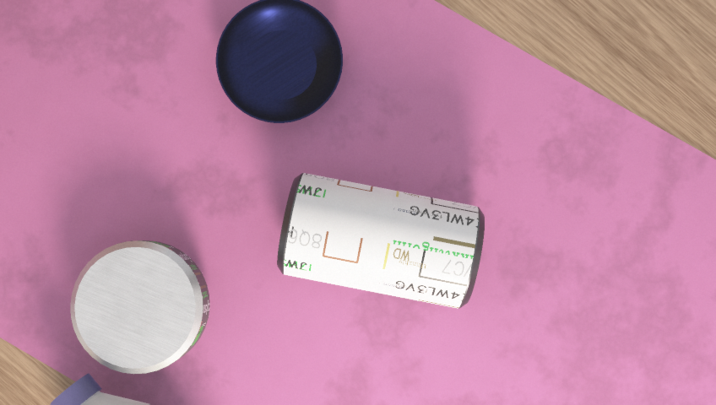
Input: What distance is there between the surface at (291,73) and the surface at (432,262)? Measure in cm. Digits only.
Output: 16.6
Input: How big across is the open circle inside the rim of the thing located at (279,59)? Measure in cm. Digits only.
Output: 8.1
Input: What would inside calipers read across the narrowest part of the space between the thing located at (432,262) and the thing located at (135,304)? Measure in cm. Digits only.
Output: 5.2
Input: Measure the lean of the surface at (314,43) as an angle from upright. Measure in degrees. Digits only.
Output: 62
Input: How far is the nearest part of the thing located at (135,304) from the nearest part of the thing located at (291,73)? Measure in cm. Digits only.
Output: 10.0
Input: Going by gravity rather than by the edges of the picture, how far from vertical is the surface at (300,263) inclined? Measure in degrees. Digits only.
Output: 44
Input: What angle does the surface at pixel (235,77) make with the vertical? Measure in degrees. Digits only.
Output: 54
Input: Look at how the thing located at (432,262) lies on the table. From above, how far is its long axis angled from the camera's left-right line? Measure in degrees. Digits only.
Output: 11
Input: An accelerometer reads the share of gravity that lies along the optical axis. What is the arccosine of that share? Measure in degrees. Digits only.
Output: 2
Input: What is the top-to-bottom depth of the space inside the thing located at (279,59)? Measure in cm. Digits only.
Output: 1.7
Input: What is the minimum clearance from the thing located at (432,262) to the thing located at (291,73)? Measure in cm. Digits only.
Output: 3.6
